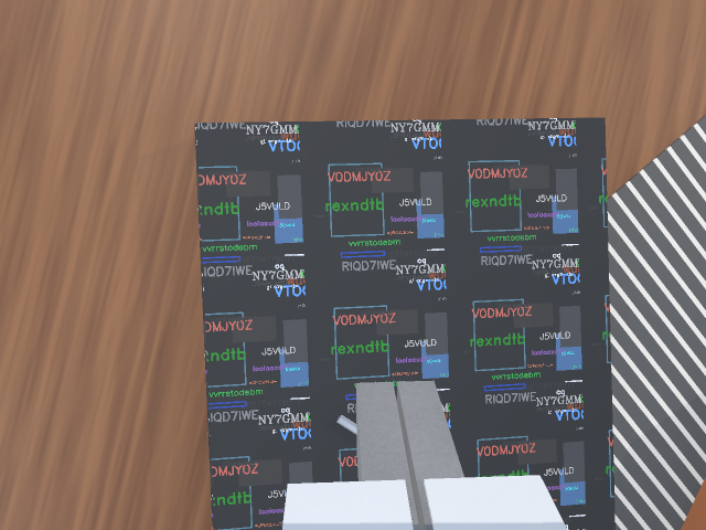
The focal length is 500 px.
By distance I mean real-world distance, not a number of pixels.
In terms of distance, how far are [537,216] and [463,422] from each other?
9.1 cm

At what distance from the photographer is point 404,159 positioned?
0.203 metres

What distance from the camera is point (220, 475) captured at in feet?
0.653

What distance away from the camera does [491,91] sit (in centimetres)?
22.4

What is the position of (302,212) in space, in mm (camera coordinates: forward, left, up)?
(200, 20, 21)

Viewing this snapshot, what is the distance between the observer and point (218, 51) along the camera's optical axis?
0.698 feet

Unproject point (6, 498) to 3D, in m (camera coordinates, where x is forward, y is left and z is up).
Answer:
(0.208, 0.145, -0.097)

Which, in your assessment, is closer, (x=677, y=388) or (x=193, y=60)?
(x=193, y=60)

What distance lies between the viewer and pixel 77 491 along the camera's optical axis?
0.692 feet

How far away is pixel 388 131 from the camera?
20.2 centimetres

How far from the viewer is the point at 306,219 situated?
20.0 centimetres

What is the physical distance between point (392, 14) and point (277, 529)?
0.222 meters

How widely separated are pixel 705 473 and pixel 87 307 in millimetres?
290

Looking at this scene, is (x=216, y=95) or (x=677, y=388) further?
(x=677, y=388)

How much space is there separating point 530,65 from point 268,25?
0.117 m

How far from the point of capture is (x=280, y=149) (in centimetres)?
19.9
